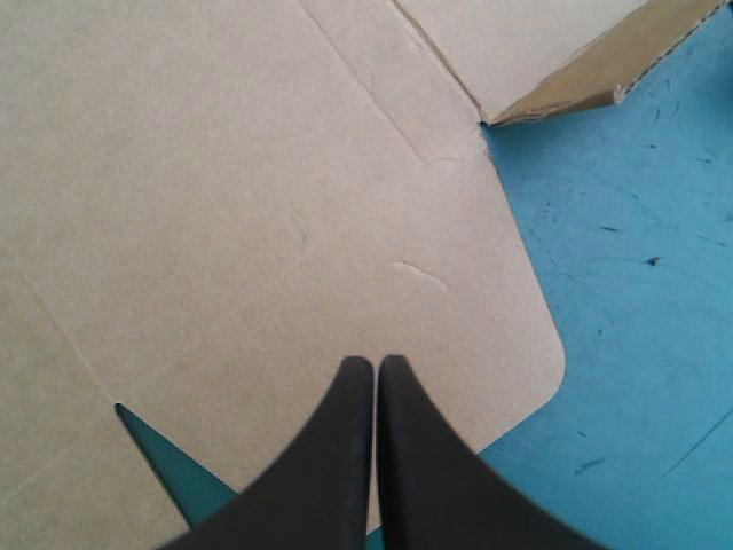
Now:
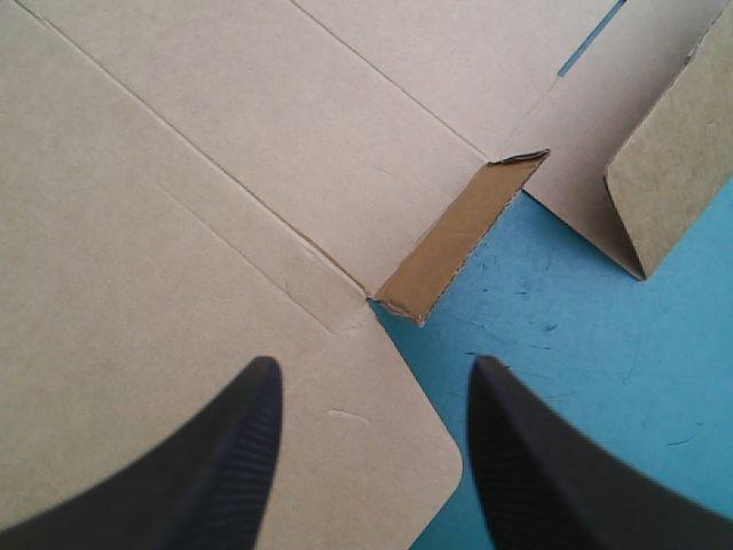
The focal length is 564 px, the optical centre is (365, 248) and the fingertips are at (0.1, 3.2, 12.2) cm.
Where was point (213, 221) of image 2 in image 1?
out of view
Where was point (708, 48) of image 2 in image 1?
out of view
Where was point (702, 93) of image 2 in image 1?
out of view
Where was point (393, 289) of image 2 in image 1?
[533, 101]
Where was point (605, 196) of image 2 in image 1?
out of view
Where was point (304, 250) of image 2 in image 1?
[406, 38]
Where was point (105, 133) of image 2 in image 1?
out of view
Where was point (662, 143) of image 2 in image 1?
out of view
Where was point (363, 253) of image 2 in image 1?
[490, 58]
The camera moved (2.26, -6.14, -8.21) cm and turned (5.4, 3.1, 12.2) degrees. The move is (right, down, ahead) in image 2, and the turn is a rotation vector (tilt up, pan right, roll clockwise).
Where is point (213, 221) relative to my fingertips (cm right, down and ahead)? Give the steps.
Match in image 1: out of view, so can't triangulate
Estimated depth: about 31.0 cm
Right of the camera = (x - centre x) * depth / focal length = (213 - 365) * 31.0 / 564 = -8.4 cm
Down from the camera = (y - centre y) * depth / focal length = (221 - 248) * 31.0 / 564 = -1.5 cm
Offset = (right, down, depth) - fingertips = (-8.4, -1.5, 31.0) - (0.1, 3.2, 12.2) = (-8.5, -4.7, 18.8) cm
Between the fingers? no
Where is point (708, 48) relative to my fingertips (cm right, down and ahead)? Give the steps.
Match in image 1: out of view, so can't triangulate
Estimated depth: about 24.0 cm
Right of the camera: about 14.4 cm
Down from the camera: about -8.4 cm
Offset = (right, down, depth) - fingertips = (14.4, -8.4, 24.0) - (0.1, 3.2, 12.2) = (14.3, -11.6, 11.8) cm
Between the fingers? no
